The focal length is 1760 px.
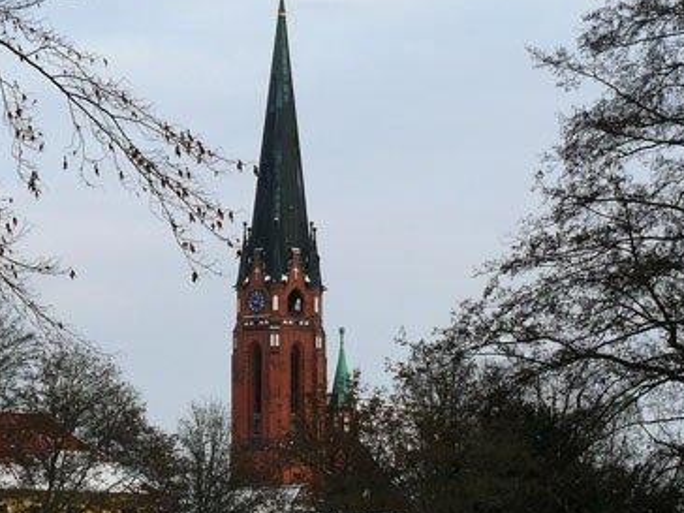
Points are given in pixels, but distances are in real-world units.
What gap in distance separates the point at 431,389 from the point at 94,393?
18.7m

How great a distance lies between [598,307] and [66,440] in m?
38.9

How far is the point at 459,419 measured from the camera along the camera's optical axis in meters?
44.1

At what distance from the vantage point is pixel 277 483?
78741 mm

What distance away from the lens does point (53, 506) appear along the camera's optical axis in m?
64.6

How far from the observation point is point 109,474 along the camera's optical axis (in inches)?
2704

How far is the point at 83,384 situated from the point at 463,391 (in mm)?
19032

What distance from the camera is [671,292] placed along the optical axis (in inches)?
1103

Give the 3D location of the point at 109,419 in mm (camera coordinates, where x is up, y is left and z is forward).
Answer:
(-5945, 8437, 63567)

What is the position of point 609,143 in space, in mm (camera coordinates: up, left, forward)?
(1776, -4226, 28357)

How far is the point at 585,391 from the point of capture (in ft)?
91.6

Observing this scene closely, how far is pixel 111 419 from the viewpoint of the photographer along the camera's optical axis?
2505 inches

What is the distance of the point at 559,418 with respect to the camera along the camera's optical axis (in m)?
31.7

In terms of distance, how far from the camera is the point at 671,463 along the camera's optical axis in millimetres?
28505

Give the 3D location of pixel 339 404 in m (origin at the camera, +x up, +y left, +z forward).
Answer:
(-4.06, 0.08, 48.10)
